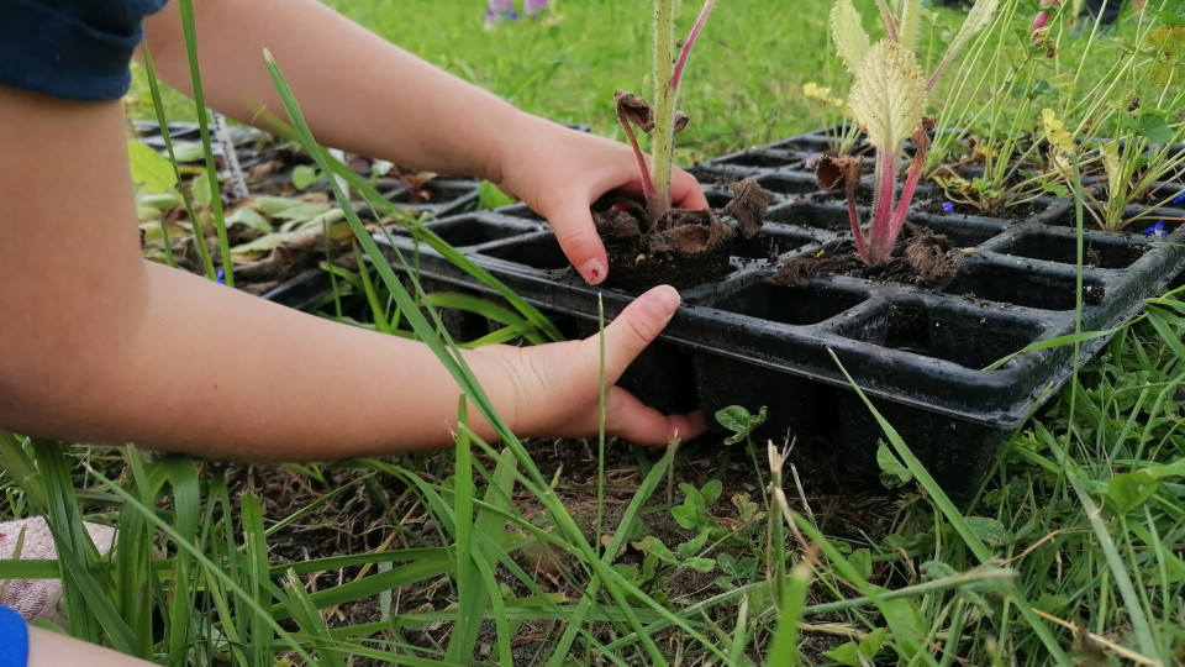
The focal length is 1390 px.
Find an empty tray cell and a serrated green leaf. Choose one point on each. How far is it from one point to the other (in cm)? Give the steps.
Empty tray cell: at (944, 331), depth ≈ 43.3 cm
Serrated green leaf: at (888, 95), depth ≈ 42.9 cm
Difference in the image plane ≈ 7.5 cm
Depth difference = 43.3 − 42.9 = 0.4 cm
Distance = √(difference in the image plane² + depth difference²) = √(7.5² + 0.4²) = 7.5 cm
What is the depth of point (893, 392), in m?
0.391
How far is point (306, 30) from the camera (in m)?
0.514
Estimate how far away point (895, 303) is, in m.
0.441
